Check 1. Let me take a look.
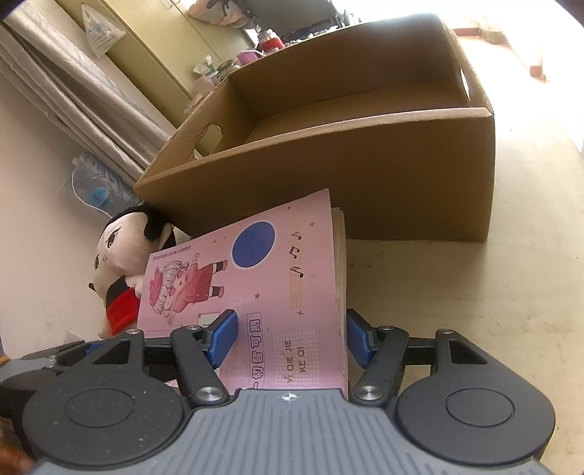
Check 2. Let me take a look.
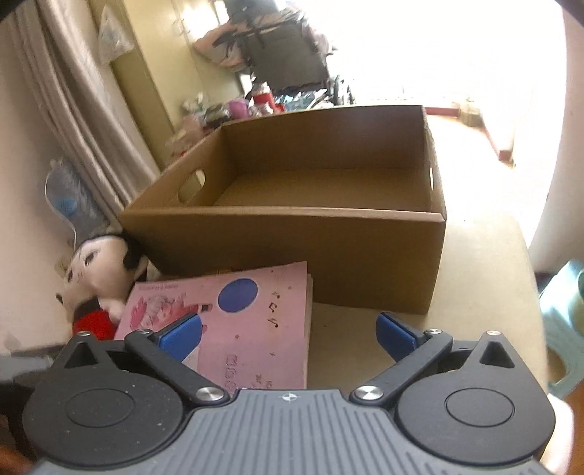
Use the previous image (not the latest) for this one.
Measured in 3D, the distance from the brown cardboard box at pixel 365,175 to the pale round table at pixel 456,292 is 10.4 cm.
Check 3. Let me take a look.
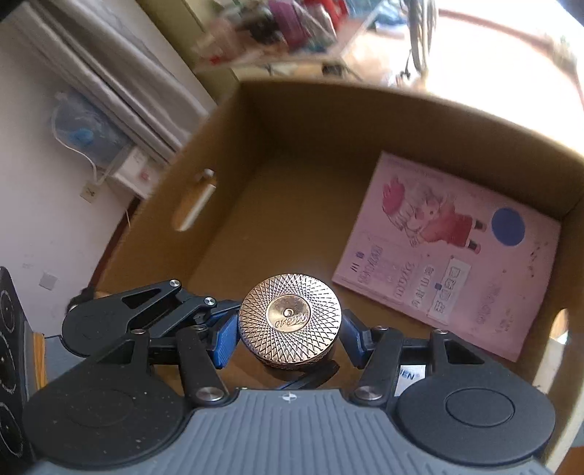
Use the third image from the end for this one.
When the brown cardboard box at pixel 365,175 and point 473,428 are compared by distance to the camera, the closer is point 473,428.
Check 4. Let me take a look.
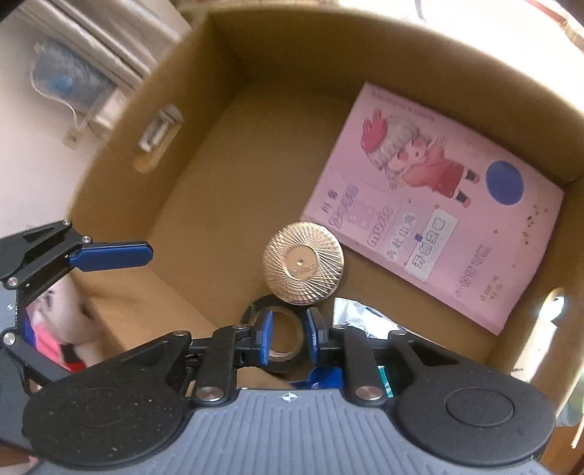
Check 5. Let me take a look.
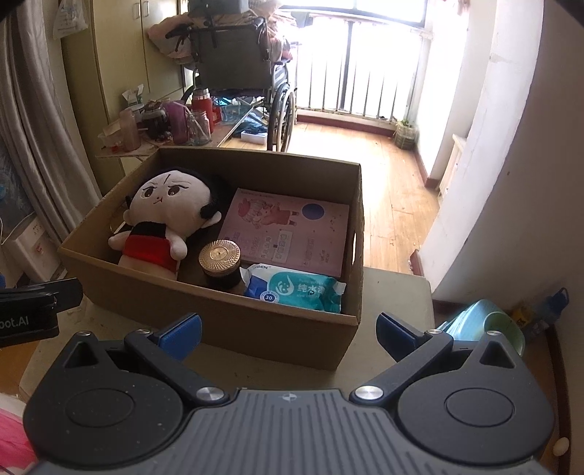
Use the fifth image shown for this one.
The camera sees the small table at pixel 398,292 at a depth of 37.0 cm.
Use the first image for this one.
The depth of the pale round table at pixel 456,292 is 16.4 cm.
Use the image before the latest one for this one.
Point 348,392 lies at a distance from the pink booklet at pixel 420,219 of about 17.1 cm.
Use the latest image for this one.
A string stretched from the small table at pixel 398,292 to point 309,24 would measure 220.7 cm.
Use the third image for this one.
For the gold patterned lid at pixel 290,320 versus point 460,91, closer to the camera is the gold patterned lid at pixel 290,320.
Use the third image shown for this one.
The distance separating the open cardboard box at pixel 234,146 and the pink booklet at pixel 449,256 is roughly 25.9 cm.
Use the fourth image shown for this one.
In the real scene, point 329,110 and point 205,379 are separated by 26.3 cm, point to point.
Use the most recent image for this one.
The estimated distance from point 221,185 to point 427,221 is 132.7 cm.
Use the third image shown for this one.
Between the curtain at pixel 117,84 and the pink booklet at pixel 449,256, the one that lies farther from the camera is the curtain.
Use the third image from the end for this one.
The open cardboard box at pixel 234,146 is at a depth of 30.2 cm.
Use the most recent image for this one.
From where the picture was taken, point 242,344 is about 28.0 cm away.
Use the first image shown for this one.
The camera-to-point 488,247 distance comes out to 16.4 cm.
